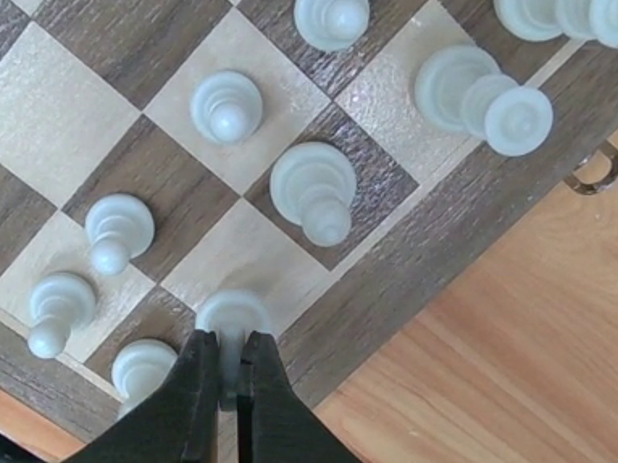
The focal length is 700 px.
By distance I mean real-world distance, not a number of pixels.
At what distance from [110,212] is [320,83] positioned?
0.06 m

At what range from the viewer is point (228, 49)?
151mm

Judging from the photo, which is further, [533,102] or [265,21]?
[265,21]

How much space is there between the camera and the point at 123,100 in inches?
6.00

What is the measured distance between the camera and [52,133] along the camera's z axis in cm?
15.3

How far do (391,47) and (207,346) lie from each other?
0.08m

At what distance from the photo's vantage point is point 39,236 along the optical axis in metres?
0.16

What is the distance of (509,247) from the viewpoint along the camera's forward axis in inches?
8.08

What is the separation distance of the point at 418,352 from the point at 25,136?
0.425 feet

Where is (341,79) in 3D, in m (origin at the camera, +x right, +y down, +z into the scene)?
(0.007, -0.034, 0.157)

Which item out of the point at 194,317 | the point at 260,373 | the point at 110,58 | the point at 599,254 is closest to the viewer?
the point at 260,373

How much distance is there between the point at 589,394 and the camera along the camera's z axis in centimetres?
22.8

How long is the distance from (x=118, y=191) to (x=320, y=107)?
0.05 meters

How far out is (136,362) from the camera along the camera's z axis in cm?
17.0

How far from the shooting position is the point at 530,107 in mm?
125

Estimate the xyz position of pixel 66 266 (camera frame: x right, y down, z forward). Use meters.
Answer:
(-0.059, 0.009, 0.165)

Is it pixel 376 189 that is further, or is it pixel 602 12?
pixel 376 189

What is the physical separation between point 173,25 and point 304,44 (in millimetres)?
28

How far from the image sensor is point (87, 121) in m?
0.15

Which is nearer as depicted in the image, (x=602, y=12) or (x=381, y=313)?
(x=602, y=12)

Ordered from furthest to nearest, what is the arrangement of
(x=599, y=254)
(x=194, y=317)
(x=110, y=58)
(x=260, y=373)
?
1. (x=599, y=254)
2. (x=194, y=317)
3. (x=110, y=58)
4. (x=260, y=373)

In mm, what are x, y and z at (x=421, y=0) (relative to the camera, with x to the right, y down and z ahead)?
(24, -49, 153)
